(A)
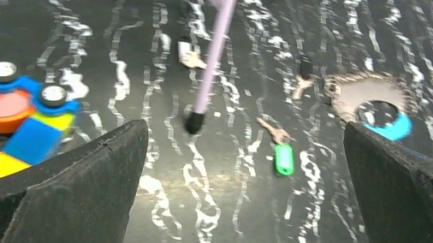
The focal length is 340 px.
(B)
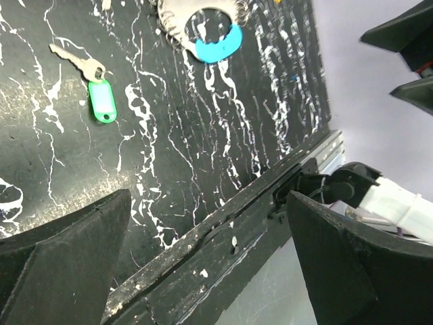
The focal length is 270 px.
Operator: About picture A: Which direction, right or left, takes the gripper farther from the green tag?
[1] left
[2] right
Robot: [1]
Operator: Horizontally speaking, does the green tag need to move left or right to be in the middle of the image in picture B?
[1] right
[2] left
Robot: [1]
